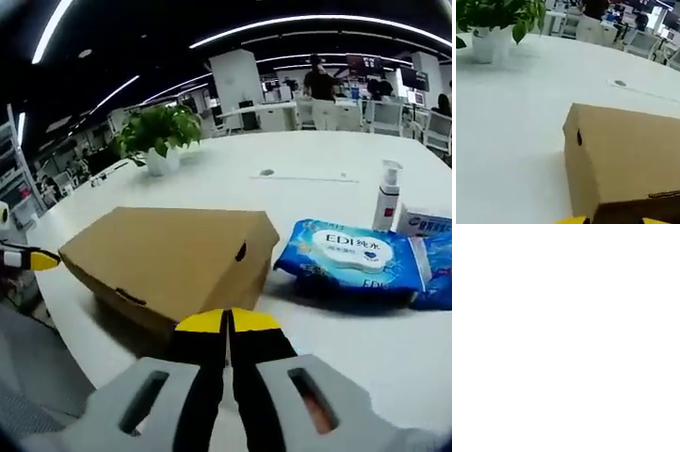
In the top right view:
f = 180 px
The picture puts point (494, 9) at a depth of 409 millimeters.
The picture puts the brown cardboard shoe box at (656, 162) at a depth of 140 millimeters.
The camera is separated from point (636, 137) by 166 millimeters.
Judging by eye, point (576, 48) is 872 millimeters from the camera.
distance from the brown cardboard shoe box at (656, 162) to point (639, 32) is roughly 2627 millimeters
